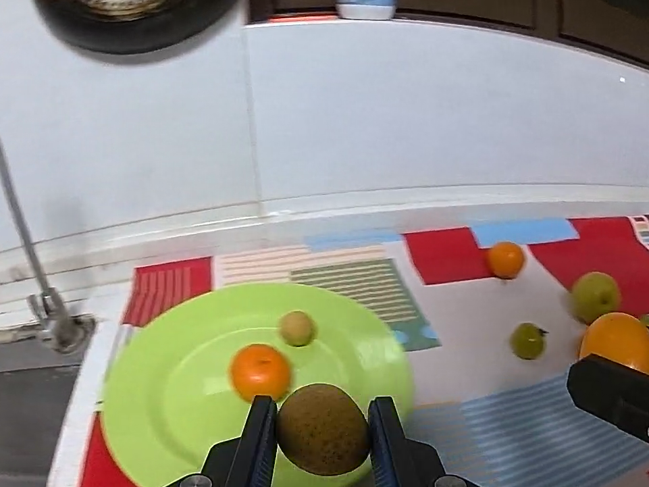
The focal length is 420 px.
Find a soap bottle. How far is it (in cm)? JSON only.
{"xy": [373, 1], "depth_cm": 33.4}
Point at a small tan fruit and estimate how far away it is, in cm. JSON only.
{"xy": [294, 327], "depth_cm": 32.2}
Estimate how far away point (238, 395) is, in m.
0.274
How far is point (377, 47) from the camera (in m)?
0.356
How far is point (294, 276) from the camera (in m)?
0.415
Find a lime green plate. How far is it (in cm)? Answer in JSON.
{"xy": [171, 403], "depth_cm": 28.3}
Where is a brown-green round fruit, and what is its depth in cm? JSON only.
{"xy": [321, 424], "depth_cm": 10.9}
